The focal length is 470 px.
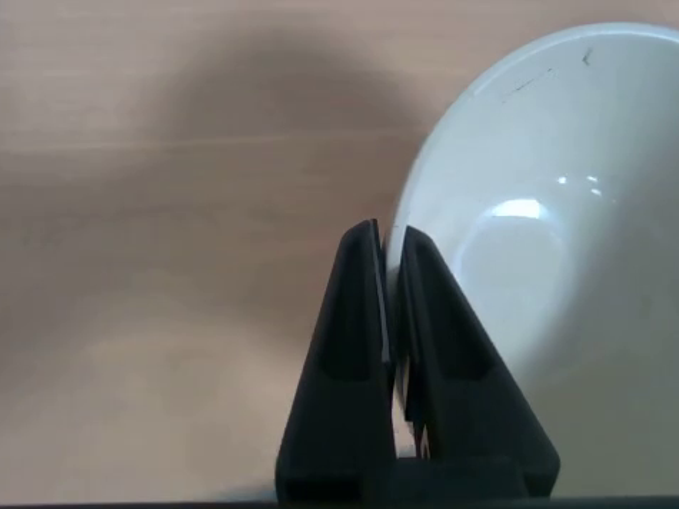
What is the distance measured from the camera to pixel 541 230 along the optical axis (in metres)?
0.18

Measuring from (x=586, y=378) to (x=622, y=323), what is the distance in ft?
0.08

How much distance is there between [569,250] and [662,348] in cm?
4.9

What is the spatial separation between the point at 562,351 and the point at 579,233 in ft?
0.16

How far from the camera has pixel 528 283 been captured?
0.599ft

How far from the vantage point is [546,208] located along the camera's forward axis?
179 mm

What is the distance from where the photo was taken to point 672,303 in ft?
0.56

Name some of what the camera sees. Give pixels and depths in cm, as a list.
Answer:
- large bowl (639, 256): 17.5 cm

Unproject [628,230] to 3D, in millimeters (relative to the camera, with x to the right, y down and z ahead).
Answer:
(112, -9, 177)

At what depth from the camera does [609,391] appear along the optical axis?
0.577 feet

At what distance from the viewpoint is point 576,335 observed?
0.607 ft

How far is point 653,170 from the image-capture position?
16.3 cm

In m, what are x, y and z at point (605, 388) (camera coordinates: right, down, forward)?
(0.103, 0.052, 0.177)

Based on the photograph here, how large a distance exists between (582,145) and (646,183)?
0.102ft

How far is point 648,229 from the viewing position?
174 mm
